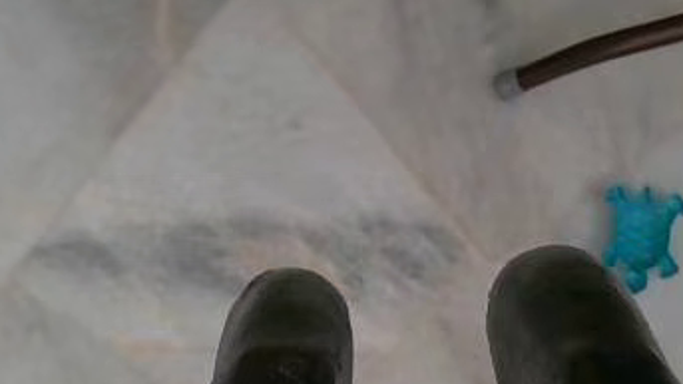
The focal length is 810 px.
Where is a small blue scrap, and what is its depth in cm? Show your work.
Pixel: (644, 217)
Edge pixels: (644, 287), (647, 188)
Size in the image = √((647 − 644)² + (287 − 188)²) = 99 px
Real size ≈ 8.5 cm
Distance from the camera = focal length × real size ÷ size in the image = 810 × 8.5 ÷ 99 = 69.5 cm
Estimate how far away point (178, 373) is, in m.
0.698
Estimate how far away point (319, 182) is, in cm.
72.1
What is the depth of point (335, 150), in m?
0.726
